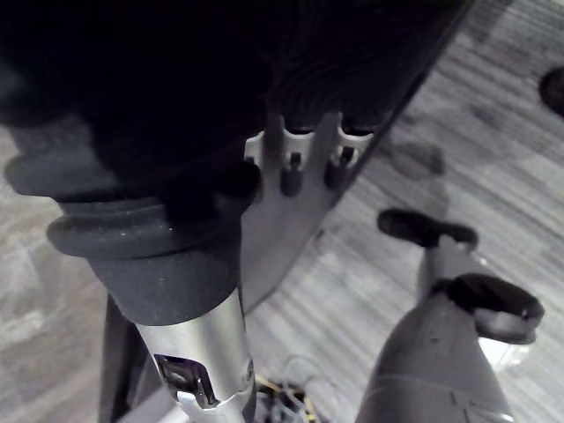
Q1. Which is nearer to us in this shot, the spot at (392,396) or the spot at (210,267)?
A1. The spot at (392,396) and the spot at (210,267) differ in depth, and the closer of them is the spot at (210,267).

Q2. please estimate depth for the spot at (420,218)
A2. Looking through the camera, the spot at (420,218) is about 21.5 inches away.

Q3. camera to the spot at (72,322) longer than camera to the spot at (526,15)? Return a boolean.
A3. False

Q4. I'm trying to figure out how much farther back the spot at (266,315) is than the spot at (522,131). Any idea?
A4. How much farther the spot at (266,315) is than the spot at (522,131) from the camera: 20.0 inches.

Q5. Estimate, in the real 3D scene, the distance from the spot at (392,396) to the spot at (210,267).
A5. The distance separating the spot at (392,396) and the spot at (210,267) is roughly 9.1 inches.

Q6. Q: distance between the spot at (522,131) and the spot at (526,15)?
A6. The spot at (522,131) and the spot at (526,15) are 6.6 inches apart.

